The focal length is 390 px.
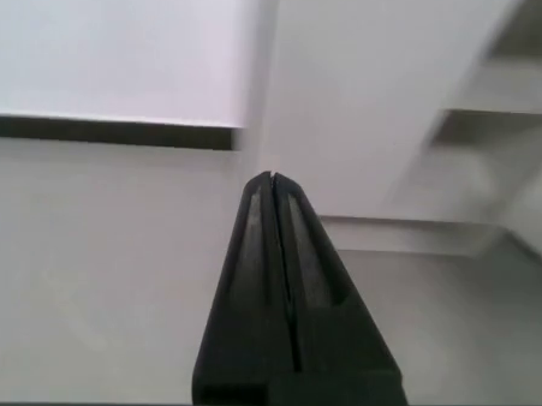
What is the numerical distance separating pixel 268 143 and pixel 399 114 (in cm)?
17.9

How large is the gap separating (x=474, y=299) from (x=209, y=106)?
2.222ft

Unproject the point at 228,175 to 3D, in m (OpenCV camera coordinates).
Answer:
(-0.098, -0.062, 0.900)

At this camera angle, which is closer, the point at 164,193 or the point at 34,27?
the point at 34,27

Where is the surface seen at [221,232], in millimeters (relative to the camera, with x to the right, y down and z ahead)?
(-105, 62, 824)

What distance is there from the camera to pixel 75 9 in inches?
25.84

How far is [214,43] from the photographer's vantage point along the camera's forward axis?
2.375ft

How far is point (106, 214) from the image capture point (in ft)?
2.652

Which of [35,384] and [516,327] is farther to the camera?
[516,327]

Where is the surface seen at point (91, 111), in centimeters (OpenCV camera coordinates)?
(-39.3, -20.2, 83.1)

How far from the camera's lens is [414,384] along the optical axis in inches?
27.81

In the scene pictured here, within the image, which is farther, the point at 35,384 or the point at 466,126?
the point at 466,126

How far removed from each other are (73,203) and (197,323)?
0.377 meters

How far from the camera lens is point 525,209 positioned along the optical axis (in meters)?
0.697

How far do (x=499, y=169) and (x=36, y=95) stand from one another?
0.924 metres

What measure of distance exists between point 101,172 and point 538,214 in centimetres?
85.2

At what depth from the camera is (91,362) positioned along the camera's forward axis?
648mm

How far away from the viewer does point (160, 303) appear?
723 millimetres

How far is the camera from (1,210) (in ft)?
2.548

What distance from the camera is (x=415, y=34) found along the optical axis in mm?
442

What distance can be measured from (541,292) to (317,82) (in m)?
0.710
